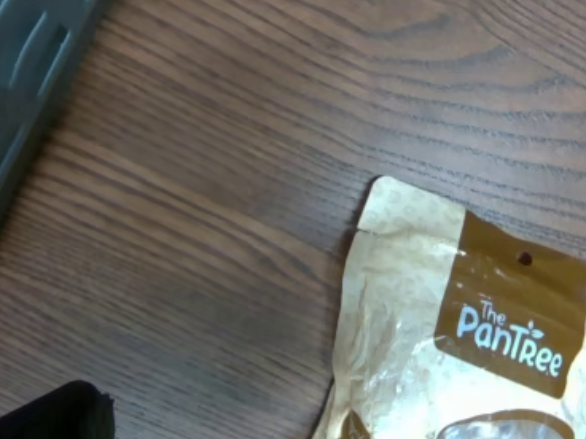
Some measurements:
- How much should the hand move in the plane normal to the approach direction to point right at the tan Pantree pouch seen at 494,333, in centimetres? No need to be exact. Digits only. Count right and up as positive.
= [6, -6]
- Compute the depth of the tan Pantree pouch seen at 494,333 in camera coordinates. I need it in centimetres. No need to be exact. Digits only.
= 21
